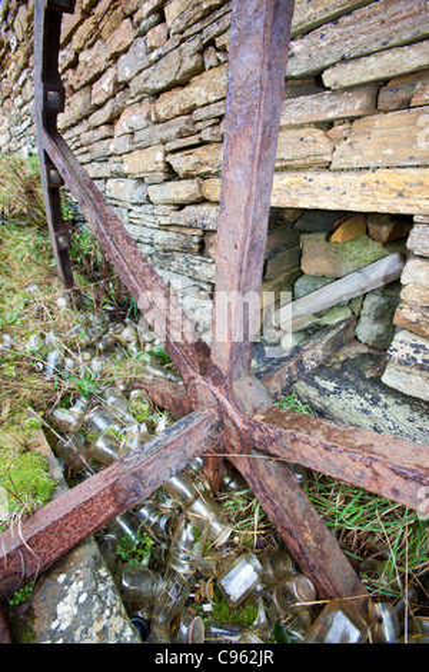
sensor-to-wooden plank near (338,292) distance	1.5 m
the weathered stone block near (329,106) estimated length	0.3 m
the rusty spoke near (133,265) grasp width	0.1 m
